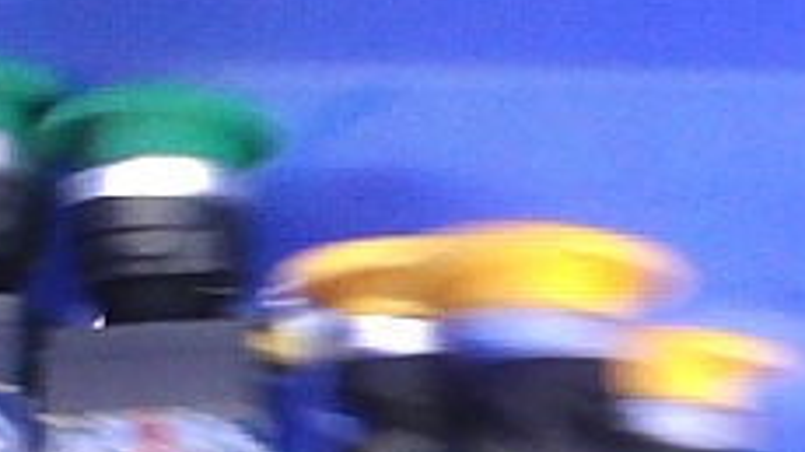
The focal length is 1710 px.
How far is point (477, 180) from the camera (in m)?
0.30
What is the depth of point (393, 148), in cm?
29.9
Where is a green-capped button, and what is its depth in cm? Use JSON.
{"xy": [134, 120], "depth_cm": 26.4}
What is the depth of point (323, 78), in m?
0.30
